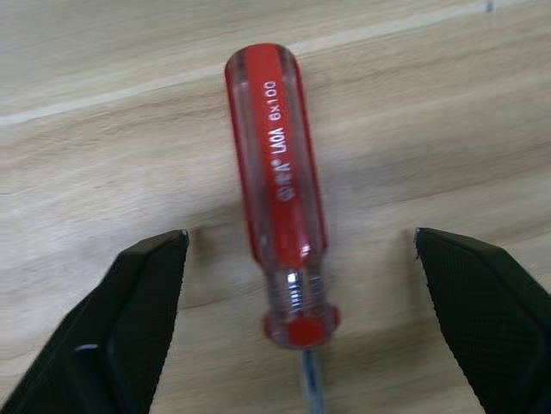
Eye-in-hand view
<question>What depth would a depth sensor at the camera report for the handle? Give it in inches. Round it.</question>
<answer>The distance between the lens and the handle is 4 inches.</answer>
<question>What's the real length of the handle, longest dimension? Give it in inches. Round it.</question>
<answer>The length of the handle is about 4 inches.</answer>
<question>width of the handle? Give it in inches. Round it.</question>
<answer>To fit around the handle, the fingers should spread 1 inch.</answer>
